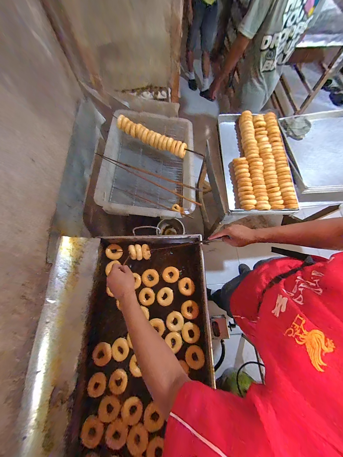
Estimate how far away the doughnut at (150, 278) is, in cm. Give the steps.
Endpoints: (150, 269), (150, 287)
Real size ≈ 8.6 cm
Apparent size = 287 - 269 = 18 px
Focal length ≈ 160 px
Distance = focal length · real size / apparent size = 160 · 8.6 / 18 = 76.4 cm
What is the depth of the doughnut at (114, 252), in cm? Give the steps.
Endpoints: (105, 252), (123, 252)
Real size ≈ 8.6 cm
Apparent size = 123 - 105 = 18 px
Distance = focal length · real size / apparent size = 160 · 8.6 / 18 = 76.4 cm
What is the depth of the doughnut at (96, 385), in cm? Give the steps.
Endpoints: (96, 372), (96, 397)
Real size ≈ 9.1 cm
Apparent size = 397 - 372 = 25 px
Distance = focal length · real size / apparent size = 160 · 9.1 / 25 = 58.2 cm
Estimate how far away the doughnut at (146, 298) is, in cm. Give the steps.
Endpoints: (146, 287), (146, 306)
Real size ≈ 8.5 cm
Apparent size = 306 - 287 = 19 px
Distance = focal length · real size / apparent size = 160 · 8.5 / 19 = 71.6 cm
